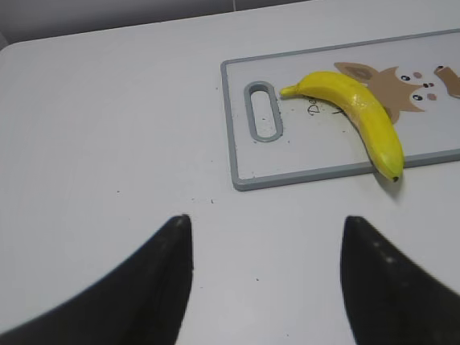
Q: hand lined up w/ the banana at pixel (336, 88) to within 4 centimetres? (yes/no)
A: no
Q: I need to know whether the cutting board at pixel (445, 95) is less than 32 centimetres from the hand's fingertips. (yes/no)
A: no
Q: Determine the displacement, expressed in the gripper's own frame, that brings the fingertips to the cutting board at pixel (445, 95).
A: 22.7 centimetres right, 4.9 centimetres down and 38.4 centimetres forward
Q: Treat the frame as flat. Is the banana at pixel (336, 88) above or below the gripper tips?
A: above
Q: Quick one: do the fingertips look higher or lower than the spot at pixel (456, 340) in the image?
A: higher
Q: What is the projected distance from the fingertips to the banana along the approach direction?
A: approx. 37.0 centimetres
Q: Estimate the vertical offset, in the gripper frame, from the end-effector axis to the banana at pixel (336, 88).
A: 3.6 centimetres down
